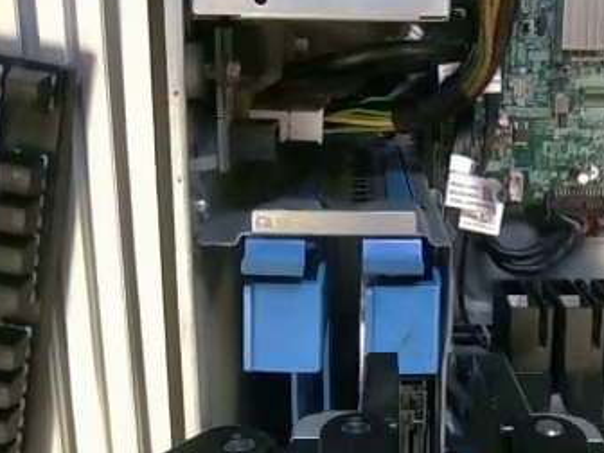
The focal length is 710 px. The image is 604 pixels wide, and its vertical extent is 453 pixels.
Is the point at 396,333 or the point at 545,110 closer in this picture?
the point at 396,333

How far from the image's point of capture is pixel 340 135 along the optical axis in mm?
253

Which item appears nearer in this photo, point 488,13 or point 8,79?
point 488,13

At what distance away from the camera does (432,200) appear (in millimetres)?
243

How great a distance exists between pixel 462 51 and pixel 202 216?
10.9cm

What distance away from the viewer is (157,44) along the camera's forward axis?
0.17m

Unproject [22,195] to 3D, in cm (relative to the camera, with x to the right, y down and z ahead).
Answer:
(-12.5, -1.5, 33.5)

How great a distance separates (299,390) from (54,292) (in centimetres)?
19.1

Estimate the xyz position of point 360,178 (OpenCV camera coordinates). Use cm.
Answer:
(2.0, -1.7, 24.4)

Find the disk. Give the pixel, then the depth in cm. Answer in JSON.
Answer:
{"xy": [428, 439], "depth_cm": 21.8}

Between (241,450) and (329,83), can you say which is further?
(329,83)

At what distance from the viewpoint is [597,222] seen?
0.32m

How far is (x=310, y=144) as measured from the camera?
0.26 meters

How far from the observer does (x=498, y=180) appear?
32.4 cm

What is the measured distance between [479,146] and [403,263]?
0.10 meters

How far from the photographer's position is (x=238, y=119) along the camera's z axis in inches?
8.24

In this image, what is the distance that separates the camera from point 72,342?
1.281ft

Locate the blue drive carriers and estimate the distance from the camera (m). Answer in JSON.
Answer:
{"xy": [401, 319], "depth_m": 0.199}

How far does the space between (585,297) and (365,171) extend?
0.10 metres
